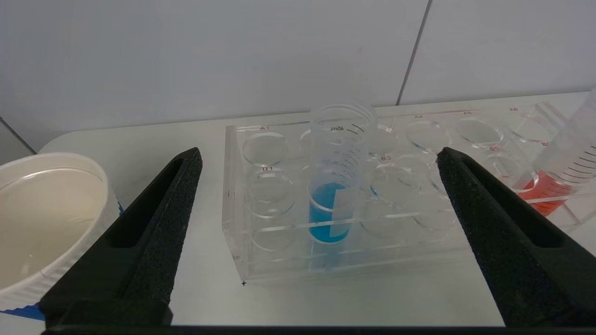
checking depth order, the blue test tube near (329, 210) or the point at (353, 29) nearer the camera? The blue test tube near (329, 210)
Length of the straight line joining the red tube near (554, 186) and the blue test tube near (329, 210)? 0.141m
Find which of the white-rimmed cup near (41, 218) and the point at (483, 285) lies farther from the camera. The point at (483, 285)
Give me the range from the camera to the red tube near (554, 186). 0.182m
